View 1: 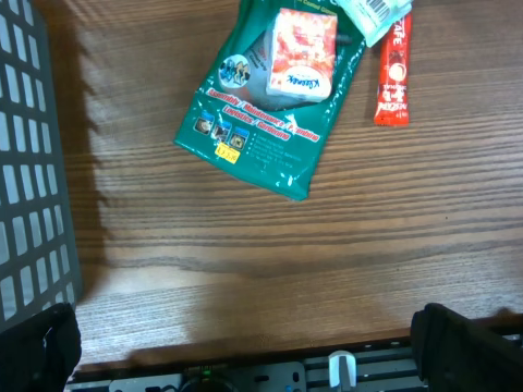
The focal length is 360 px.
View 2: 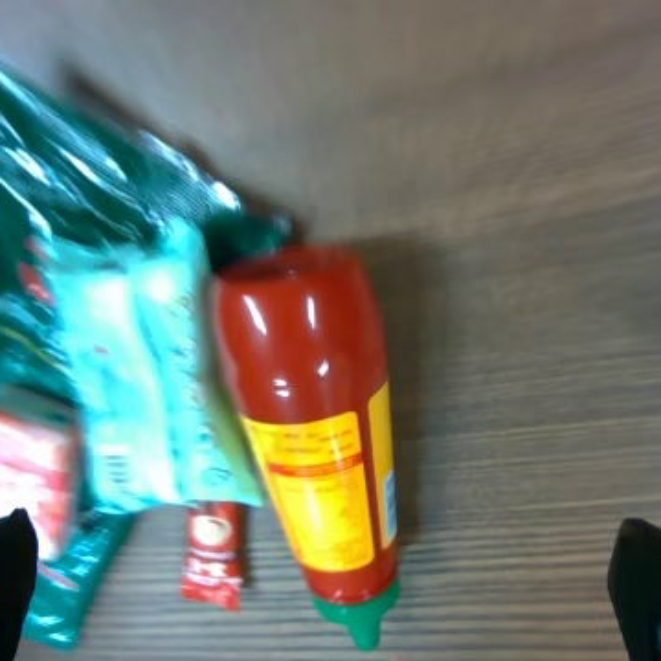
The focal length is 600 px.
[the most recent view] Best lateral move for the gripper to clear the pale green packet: right.
